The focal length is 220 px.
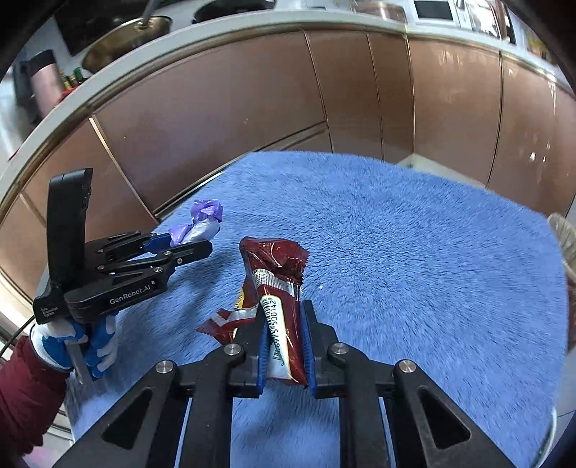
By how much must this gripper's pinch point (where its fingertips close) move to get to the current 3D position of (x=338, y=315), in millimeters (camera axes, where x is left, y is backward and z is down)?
(-43, -42, 16)

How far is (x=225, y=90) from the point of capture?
0.405 m

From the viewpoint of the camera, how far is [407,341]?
0.139 m

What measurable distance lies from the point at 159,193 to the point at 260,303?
1.582 ft

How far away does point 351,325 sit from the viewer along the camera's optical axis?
6.42 inches

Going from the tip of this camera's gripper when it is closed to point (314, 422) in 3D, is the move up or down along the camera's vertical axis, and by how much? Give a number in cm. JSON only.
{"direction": "down", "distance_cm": 8.4}

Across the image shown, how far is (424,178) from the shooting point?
24.4cm

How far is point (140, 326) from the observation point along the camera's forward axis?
21.6cm

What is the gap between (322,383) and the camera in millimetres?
65

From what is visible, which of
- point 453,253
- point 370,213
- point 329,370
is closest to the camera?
point 329,370

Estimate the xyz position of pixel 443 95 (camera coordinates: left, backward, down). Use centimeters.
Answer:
(-69.0, -59.1, -67.3)

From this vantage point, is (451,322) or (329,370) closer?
(329,370)

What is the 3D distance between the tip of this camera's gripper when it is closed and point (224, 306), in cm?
10.0

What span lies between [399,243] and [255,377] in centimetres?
18.8

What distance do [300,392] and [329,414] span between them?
0.093ft

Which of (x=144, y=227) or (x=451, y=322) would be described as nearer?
(x=451, y=322)

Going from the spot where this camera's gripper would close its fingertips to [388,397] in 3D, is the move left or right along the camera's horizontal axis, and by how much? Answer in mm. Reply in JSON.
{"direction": "right", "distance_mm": 38}

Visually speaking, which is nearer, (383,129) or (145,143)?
(145,143)

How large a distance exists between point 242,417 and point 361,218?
224 mm

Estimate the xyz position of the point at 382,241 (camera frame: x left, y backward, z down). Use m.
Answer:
(-0.098, -0.206, -0.009)

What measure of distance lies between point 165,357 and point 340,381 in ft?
0.634

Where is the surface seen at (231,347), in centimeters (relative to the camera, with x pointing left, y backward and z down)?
(2.0, -7.7, 3.7)

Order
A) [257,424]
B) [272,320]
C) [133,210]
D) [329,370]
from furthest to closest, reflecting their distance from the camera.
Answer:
[133,210]
[257,424]
[272,320]
[329,370]

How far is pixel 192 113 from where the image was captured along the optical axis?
0.398 m

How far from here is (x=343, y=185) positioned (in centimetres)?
27.9

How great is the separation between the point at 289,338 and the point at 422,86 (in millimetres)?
1142

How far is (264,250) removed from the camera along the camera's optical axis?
5.24 inches
